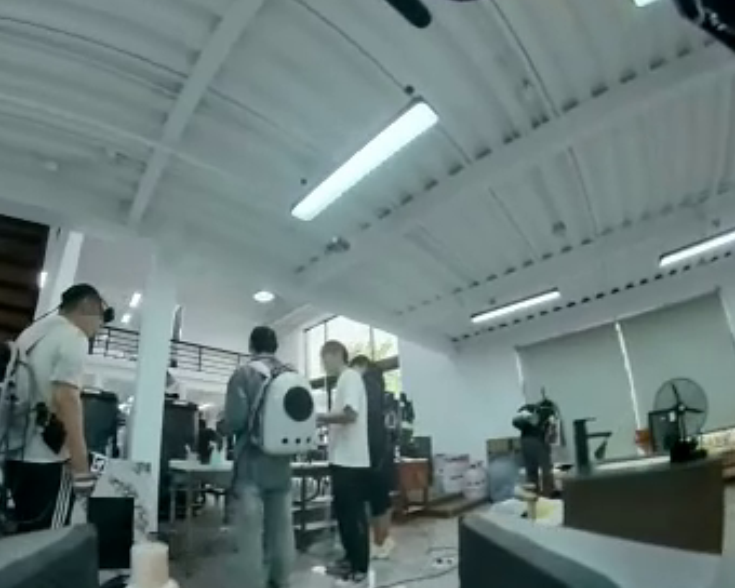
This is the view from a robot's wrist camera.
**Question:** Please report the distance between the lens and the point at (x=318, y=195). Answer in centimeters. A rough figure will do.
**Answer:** 231 cm

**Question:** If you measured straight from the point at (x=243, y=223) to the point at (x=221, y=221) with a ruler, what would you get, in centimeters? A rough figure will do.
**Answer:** 20 cm

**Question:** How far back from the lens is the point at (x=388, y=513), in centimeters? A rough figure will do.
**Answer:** 238 cm

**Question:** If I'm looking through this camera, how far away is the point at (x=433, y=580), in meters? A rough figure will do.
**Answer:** 1.66 m

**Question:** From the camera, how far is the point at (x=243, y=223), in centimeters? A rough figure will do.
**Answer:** 292 cm

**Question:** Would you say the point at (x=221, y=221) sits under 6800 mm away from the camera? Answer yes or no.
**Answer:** yes

